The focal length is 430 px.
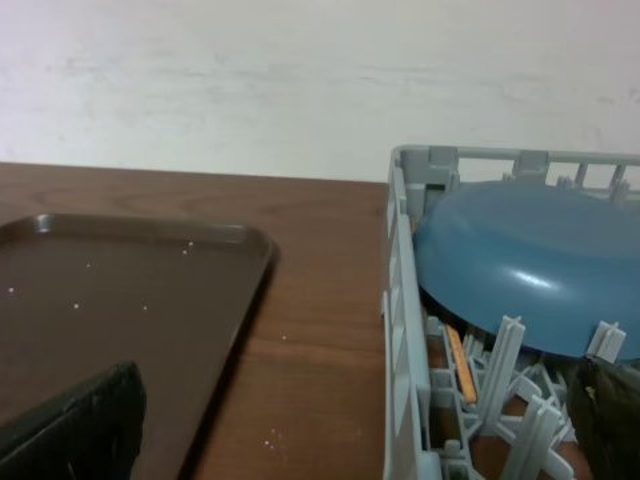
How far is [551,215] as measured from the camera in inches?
11.90

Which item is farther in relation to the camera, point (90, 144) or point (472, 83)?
point (90, 144)

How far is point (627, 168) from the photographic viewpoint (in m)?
0.45

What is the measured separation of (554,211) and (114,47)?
57.1cm

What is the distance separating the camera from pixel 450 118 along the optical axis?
561 mm

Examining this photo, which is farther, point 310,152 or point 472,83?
point 310,152

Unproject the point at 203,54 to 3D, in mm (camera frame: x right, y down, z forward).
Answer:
(-150, -242, 570)

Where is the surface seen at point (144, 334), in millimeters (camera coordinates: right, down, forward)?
(-138, 74, 352)

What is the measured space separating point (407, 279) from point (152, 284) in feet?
0.84

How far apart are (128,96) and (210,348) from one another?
433 millimetres

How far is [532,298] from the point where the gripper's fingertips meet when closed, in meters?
0.19

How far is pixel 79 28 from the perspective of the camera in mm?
579

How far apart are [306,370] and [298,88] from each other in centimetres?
38.9

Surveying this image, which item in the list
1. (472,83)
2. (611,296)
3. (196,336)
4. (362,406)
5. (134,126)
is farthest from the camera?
(134,126)

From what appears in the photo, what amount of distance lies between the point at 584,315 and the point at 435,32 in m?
0.41

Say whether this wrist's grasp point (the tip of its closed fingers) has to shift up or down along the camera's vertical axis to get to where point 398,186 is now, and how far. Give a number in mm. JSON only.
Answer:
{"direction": "up", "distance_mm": 80}

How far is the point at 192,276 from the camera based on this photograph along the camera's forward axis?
0.42 m

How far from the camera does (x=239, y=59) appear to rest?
56.6 cm

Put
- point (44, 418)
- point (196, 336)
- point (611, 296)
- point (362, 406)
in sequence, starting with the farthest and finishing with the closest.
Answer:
point (196, 336), point (362, 406), point (611, 296), point (44, 418)

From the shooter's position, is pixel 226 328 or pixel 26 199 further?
pixel 26 199

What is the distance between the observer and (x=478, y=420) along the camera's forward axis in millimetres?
257

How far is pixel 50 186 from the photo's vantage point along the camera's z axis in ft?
1.99

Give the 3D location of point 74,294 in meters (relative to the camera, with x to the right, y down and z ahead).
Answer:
(-0.217, 0.048, 0.397)

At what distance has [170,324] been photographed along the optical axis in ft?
1.18

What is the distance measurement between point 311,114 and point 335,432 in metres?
0.43

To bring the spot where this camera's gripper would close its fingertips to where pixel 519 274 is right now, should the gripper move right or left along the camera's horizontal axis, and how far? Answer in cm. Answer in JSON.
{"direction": "right", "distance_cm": 11.4}

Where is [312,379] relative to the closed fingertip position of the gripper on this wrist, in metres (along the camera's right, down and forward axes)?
(-0.011, 0.066, 0.218)
